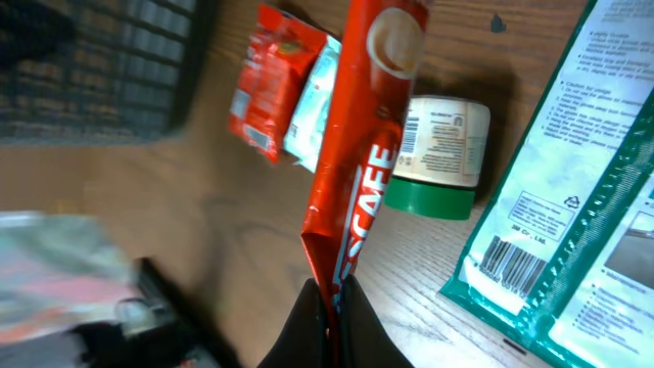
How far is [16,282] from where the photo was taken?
2.726 feet

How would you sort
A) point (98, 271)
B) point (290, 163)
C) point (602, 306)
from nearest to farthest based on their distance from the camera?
1. point (602, 306)
2. point (290, 163)
3. point (98, 271)

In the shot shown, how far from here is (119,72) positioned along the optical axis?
16.97 inches

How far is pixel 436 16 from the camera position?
28.9 centimetres

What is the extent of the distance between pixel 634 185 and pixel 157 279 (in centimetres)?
64.7

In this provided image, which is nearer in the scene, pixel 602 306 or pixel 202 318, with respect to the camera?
pixel 602 306

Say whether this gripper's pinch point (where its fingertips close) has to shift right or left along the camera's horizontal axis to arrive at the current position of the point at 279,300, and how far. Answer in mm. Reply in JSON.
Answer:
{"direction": "left", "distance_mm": 54}

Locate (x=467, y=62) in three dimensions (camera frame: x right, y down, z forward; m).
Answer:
(0.119, -0.098, 0.272)

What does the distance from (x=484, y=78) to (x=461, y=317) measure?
19.5cm

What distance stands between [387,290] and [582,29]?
0.25 metres

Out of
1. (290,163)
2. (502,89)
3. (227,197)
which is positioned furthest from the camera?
(227,197)

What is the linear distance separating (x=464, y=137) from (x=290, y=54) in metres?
0.22

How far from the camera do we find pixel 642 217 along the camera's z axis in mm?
193

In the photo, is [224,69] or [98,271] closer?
[224,69]

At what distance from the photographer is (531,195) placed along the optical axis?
23.3 centimetres

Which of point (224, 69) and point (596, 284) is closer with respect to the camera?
point (596, 284)

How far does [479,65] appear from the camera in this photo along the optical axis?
0.27 m

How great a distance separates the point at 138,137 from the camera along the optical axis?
50.4 cm

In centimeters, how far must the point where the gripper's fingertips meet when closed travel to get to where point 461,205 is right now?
16.4

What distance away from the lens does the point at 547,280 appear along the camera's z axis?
0.22 m

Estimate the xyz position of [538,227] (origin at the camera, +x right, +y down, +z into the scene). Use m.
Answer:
(0.148, 0.031, 0.227)

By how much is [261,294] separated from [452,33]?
362mm

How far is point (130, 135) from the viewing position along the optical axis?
0.49 m

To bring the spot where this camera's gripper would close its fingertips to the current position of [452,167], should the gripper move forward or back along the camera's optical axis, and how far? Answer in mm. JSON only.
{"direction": "forward", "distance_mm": 126}

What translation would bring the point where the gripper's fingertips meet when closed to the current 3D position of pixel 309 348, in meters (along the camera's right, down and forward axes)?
(-0.002, -0.005, -0.036)

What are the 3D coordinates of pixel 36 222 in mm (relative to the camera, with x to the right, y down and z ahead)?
(-713, 100, 815)

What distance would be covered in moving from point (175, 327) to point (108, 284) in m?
0.68
